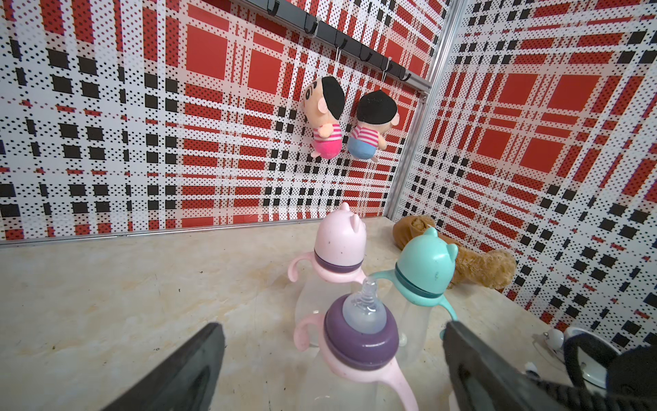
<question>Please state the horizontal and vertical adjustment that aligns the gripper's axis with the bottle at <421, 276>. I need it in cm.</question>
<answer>In the tool frame, pointing the fingers straight at the bottle at <421, 276> calls for a shift of 11.2 cm right and 12.0 cm down.</answer>
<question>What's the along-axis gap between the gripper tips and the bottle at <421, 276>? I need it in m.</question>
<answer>Measured along the approach axis, the fingertips are short of the bottle at <421, 276> by 0.158 m.</answer>
